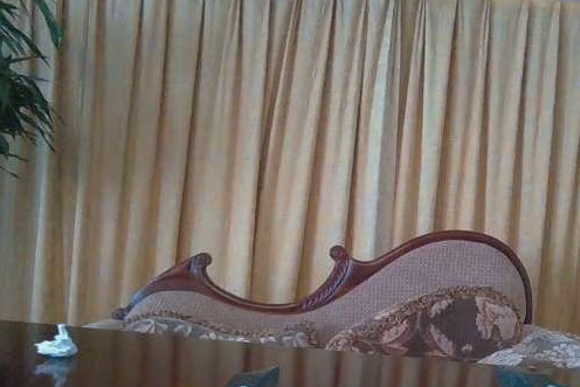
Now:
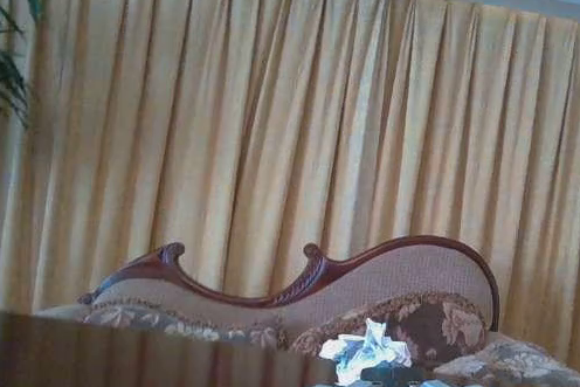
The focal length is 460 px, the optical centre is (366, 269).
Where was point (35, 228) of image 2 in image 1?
[66, 248]
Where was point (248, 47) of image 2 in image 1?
[262, 55]
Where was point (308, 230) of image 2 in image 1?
[331, 234]
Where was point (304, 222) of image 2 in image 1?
[327, 226]
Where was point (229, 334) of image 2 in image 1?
[261, 341]
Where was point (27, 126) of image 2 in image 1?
[54, 149]
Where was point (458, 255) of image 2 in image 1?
[487, 248]
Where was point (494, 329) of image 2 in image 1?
[527, 321]
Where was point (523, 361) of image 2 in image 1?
[564, 352]
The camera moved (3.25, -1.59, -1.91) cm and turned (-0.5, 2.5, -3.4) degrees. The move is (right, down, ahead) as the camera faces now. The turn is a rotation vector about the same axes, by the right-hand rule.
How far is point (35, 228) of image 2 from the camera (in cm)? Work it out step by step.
In image 1: (66, 248)
Lens distortion: small
Corrected for the turn = (66, 248) rotated by (0.5, -2.5, 3.4) degrees = (38, 224)
Shift in y = 224 − 228 = -4 px, too small to triangulate
Estimated depth ≈ 235.5 cm
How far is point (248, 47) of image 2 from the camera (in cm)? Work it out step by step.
In image 1: (262, 55)
Lens distortion: small
Corrected for the turn = (262, 55) rotated by (0.5, -2.5, 3.4) degrees = (253, 41)
Shift in y = 41 − 47 = -6 px, too small to triangulate
Estimated depth ≈ 235.8 cm
